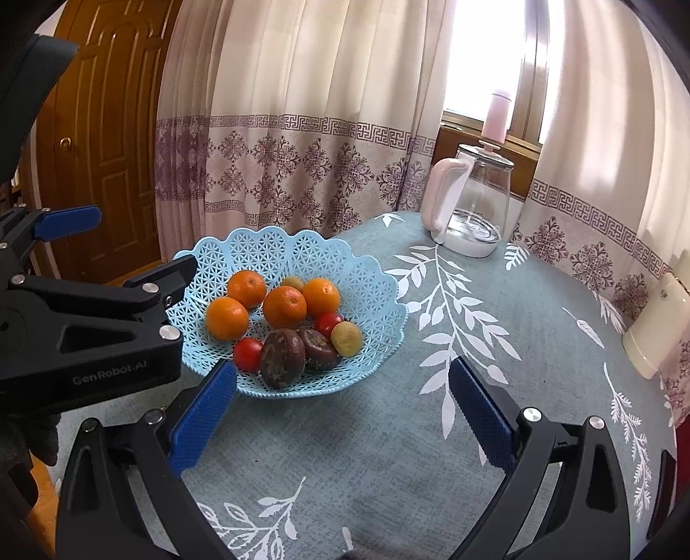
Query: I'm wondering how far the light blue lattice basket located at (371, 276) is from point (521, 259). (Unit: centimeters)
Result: ~39.5 cm
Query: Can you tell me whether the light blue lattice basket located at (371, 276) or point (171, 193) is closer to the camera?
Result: the light blue lattice basket located at (371, 276)
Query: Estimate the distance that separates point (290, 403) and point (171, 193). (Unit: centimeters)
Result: ~142.4 cm
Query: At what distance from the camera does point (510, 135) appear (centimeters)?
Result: ~57.4 cm
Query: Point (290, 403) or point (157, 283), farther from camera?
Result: point (290, 403)
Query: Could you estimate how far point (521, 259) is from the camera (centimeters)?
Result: ~46.5 cm
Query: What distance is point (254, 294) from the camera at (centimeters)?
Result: ~24.3 cm
